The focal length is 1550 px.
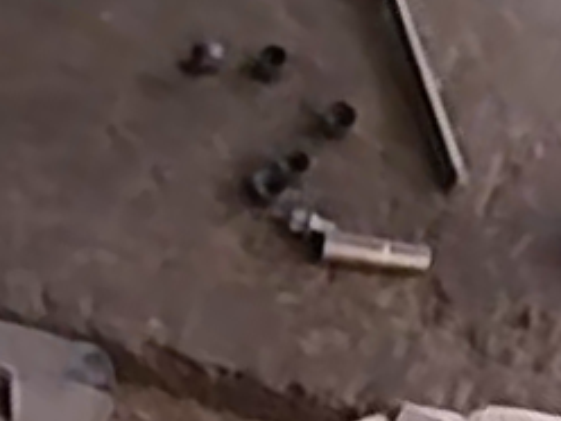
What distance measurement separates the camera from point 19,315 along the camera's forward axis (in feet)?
3.807

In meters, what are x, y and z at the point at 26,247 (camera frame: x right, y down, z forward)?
(-0.196, 0.029, 1.188)

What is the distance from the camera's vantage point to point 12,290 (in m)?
1.167

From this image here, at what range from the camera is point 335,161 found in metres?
1.264

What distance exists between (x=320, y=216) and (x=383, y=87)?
157 mm

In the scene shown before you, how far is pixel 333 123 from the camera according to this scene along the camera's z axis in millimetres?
1291

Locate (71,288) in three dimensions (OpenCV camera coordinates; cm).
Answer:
(-15.9, 6.0, 117.9)

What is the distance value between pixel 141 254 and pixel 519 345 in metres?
0.290

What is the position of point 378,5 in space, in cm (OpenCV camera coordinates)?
(8.5, -18.0, 139.9)

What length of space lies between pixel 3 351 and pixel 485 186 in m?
0.406

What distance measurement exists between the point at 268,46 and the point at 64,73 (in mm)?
175

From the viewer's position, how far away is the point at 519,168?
129.7 centimetres

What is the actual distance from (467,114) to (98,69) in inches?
12.18

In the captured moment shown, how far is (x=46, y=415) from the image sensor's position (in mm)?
1136

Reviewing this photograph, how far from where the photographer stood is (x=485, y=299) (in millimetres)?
1205

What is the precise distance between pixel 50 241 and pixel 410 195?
28.7 cm

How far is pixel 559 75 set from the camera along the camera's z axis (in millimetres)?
1369

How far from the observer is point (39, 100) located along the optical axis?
129.3 cm
